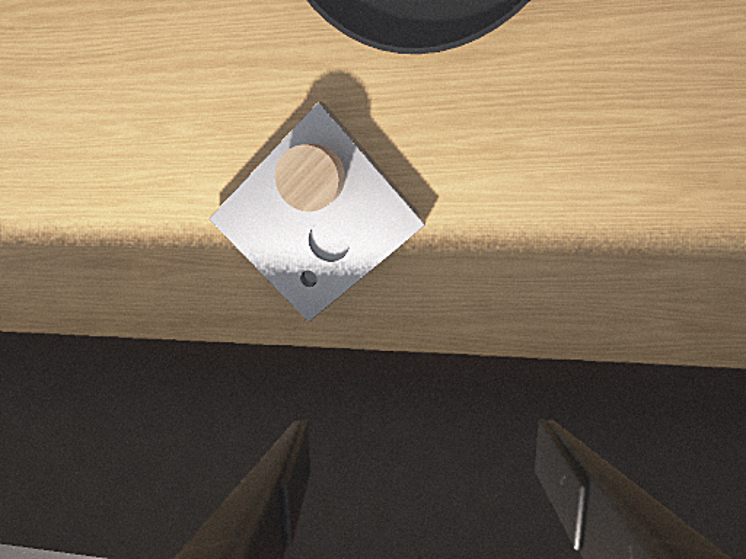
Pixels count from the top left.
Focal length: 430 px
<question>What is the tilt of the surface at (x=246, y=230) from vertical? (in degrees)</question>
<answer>90°</answer>
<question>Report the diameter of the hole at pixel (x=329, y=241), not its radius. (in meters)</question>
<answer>0.04 meters</answer>
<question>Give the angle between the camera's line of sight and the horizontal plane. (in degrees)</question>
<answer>69°</answer>
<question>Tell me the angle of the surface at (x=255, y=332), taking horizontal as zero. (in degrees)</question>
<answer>0°</answer>
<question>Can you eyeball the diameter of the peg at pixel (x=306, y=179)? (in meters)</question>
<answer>0.05 meters</answer>
